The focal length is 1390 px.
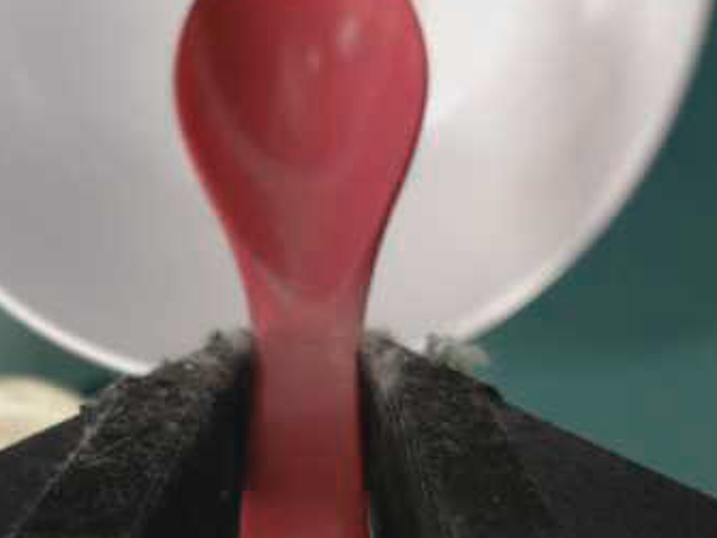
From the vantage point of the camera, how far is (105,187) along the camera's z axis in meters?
0.263

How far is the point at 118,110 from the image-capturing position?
0.902 feet

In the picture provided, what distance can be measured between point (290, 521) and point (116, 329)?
0.345 feet

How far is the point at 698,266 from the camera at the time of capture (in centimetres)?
28.6

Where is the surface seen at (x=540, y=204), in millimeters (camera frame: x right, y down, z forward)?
(31, -11, 237)

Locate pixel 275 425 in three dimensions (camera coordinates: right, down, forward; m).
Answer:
(-0.009, 0.018, 0.157)

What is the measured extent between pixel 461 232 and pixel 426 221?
0.037ft

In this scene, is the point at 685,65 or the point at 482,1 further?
the point at 482,1

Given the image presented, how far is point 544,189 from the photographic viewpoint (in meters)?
0.240

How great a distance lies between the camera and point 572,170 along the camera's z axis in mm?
234

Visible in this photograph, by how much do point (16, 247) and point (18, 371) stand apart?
0.270 feet

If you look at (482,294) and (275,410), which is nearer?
(275,410)

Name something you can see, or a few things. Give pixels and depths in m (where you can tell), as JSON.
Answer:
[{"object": "spoon", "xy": [298, 93]}, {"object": "bowl", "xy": [39, 28], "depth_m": 0.270}]

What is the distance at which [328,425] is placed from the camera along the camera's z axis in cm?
15.6

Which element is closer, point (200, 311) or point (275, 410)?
point (275, 410)

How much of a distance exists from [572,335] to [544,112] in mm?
57

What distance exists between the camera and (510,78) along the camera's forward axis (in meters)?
0.270

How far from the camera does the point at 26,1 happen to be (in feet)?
0.883
